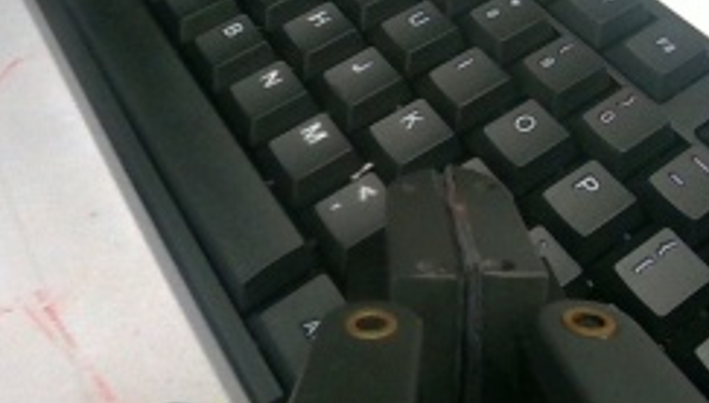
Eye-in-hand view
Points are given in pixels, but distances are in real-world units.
Pixel <436, 369> lies at a distance from pixel <153, 51> of about 4in.
Pixel <269, 319> lies at a distance from pixel <523, 249> of about 2in.
Pixel <319, 170> lies at a distance from pixel <18, 129> of about 3in.
The distance between the lens and pixel <153, 51> is 6in.
From the viewpoint of this photo, pixel <549, 83> is 5in away.
